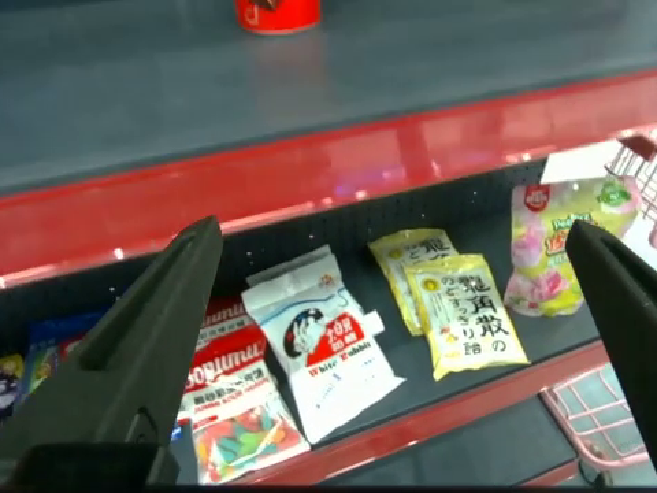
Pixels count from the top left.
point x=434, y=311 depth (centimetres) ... 62
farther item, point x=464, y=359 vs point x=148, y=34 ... point x=464, y=359
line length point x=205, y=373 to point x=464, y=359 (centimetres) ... 33
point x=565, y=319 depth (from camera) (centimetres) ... 63
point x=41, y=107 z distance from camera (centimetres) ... 29
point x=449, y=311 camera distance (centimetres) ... 62
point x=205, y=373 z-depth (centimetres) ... 56
